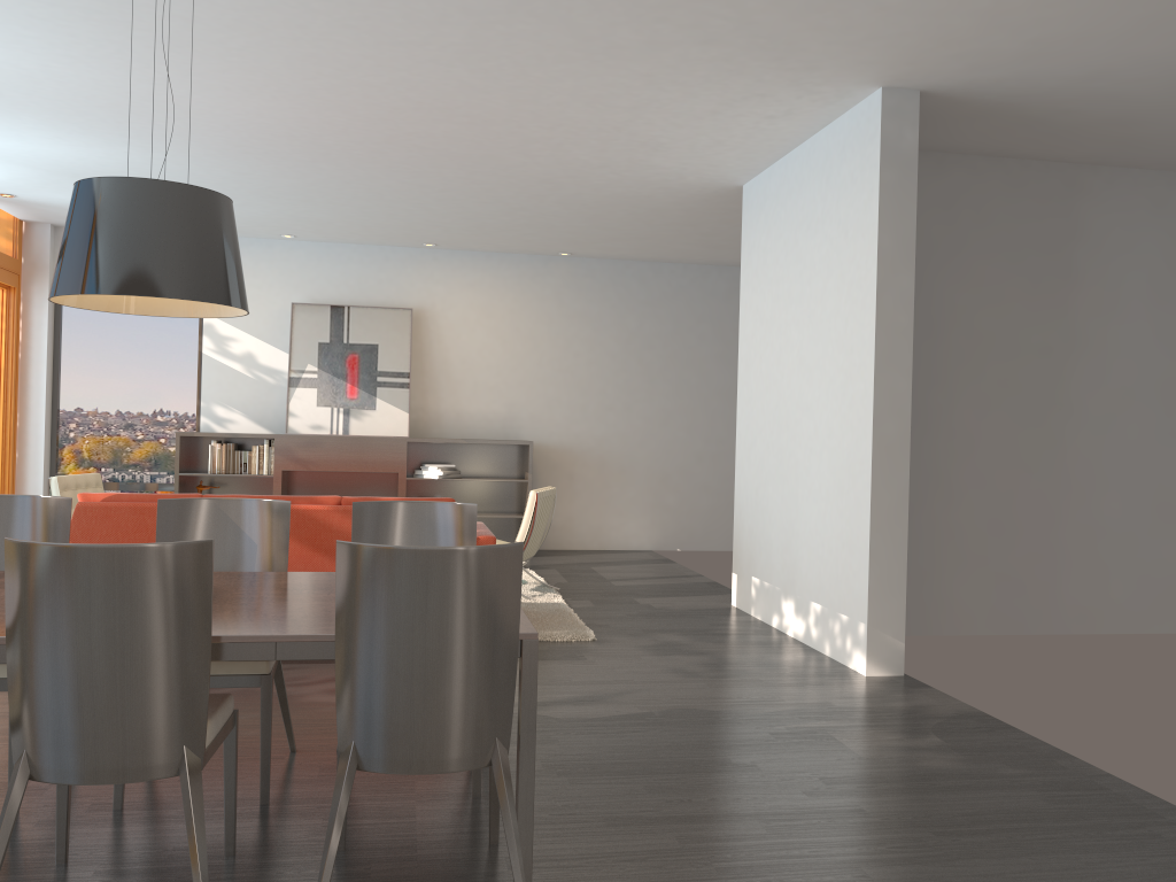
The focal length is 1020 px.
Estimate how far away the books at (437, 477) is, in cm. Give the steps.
Opposite edges: (413, 476), (462, 475)
Actual size: about 49.2 cm
Size in the image = sqrt((462 - 413)^2 + (476 - 475)^2) = 49 px
Depth = focal length * actual size / size in the image = 1020 * 49.2 / 49 = 1024.2 cm
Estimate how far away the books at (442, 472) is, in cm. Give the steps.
Opposite edges: (413, 472), (461, 473)
Actual size: about 47.8 cm
Size in the image = sqrt((461 - 413)^2 + (473 - 472)^2) = 48 px
Depth = focal length * actual size / size in the image = 1020 * 47.8 / 48 = 1015.8 cm
